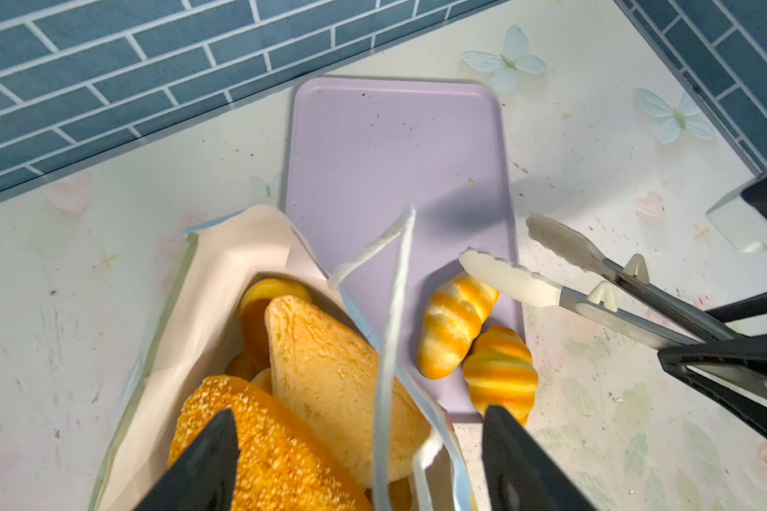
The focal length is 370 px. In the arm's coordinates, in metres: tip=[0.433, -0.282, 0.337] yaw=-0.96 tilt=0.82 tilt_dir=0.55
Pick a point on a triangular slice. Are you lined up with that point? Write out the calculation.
Triangular slice: pixel (334, 381)
Where the gripper would land if lowered vertically: (341, 386)
Offset right in the image: about -0.005 m
Offset up in the image: about 0.002 m
Image right, in the arm's axes = (cos(yaw), sin(yaw)) = (cos(-0.96), sin(-0.96)) = (0.574, -0.819)
Image up, in the arm's axes = (-sin(yaw), cos(yaw)) = (0.819, 0.574)
Move = offset right * image right + offset up * image up = -0.005 * (0.574, -0.819) + 0.002 * (0.819, 0.574) = (-0.001, 0.005) m
New position = tip + move = (0.433, -0.282) + (-0.001, 0.005) = (0.432, -0.277) m
Distance to move = sqrt((-0.001)^2 + 0.005^2) = 0.005 m
Lined up (within 0.02 m)? 0.005 < 0.02, so yes
